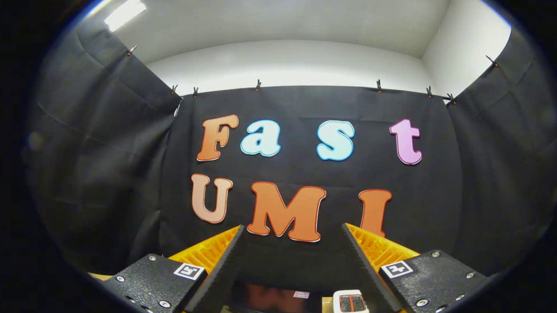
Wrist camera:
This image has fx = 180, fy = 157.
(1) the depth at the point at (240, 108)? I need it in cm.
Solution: It's roughly 109cm from the lens.
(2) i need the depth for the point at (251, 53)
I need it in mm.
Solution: I'd say 2182mm.
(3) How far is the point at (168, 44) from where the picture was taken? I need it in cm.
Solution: 205cm or so.
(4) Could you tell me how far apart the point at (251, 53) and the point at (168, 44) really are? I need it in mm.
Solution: My estimate is 1575mm.
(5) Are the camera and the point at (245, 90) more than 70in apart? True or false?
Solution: false
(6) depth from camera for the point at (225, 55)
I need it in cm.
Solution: It's about 226cm away.
